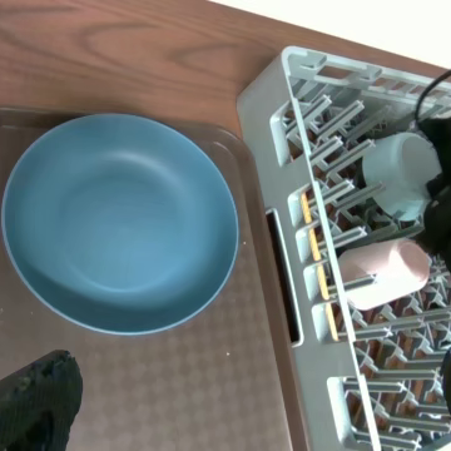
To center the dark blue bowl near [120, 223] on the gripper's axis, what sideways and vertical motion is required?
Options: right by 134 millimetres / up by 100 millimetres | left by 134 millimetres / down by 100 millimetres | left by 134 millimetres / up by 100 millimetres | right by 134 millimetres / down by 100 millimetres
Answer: left by 134 millimetres / down by 100 millimetres
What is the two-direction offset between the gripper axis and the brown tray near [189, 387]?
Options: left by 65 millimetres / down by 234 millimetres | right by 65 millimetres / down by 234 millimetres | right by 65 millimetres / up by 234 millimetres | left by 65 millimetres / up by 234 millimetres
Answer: left by 65 millimetres / down by 234 millimetres
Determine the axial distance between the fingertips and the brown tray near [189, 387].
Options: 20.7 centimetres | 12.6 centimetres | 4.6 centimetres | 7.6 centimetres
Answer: 20.7 centimetres
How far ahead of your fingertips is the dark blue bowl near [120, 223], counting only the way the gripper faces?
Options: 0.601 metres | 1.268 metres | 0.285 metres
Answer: 0.285 metres
